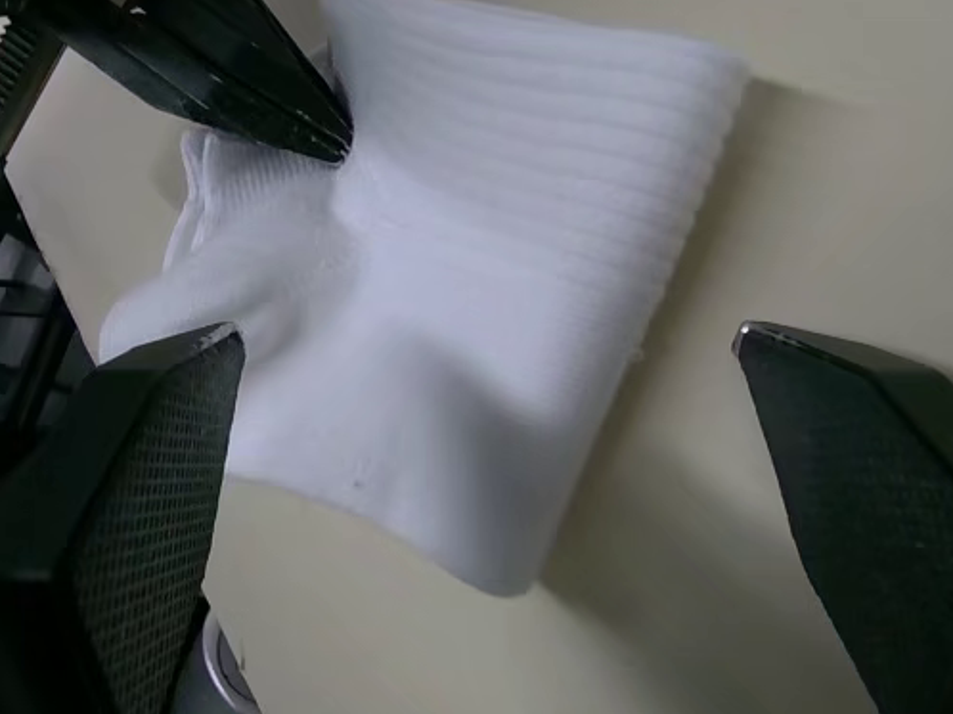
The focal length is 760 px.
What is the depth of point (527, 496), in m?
0.111
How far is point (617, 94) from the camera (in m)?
0.110
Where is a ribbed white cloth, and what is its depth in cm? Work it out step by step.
Location: (441, 299)
Opposite edges: (300, 493), (514, 12)
Apparent size = sqrt((514 - 300)^2 + (493 - 12)^2) = 526 px
Physical size: about 9.1 cm
Depth = focal length * physical size / apparent size = 760 * 9.1 / 526 = 13.1 cm
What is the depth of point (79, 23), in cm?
14.8
